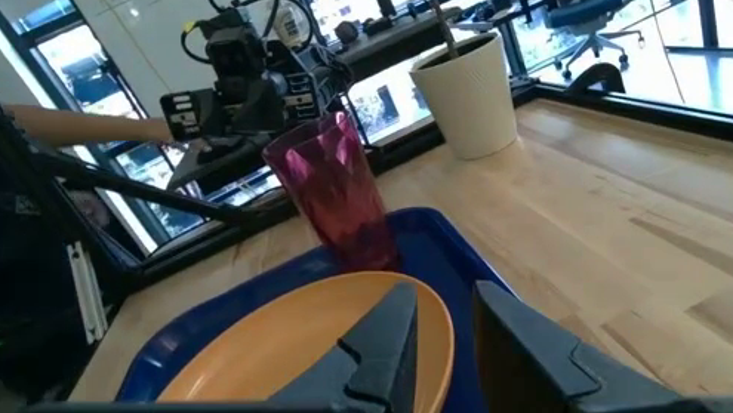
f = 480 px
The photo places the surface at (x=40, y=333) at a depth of 78.5 centimetres.
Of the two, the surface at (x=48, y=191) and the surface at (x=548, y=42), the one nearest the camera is the surface at (x=48, y=191).
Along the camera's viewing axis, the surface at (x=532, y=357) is 6.9 centimetres out.
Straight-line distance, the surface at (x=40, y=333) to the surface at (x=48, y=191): 25.2 centimetres.
